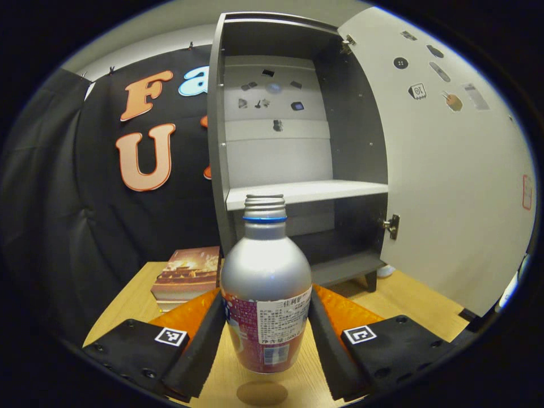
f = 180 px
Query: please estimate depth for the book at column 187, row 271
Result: It's 44.2 centimeters away.
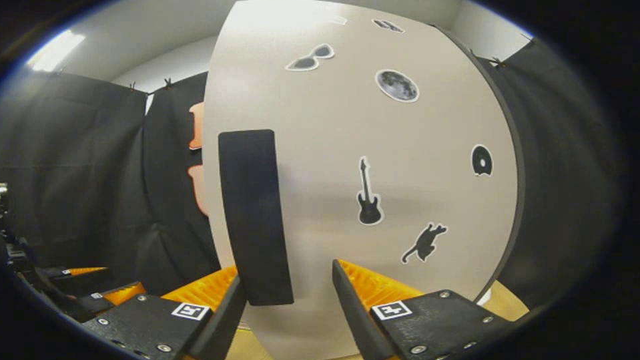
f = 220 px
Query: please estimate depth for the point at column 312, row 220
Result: It's 15.2 centimeters away.
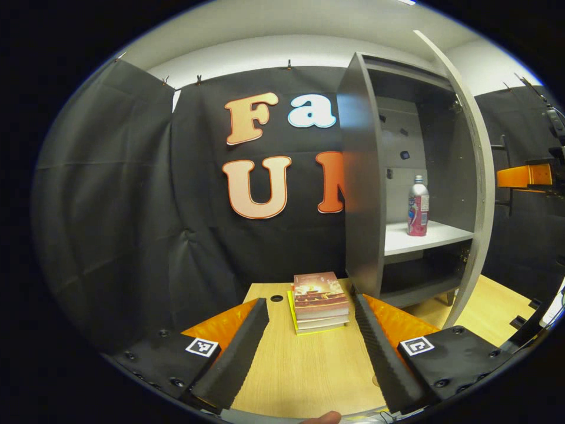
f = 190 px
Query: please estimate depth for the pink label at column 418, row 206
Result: It's 44.6 centimeters away.
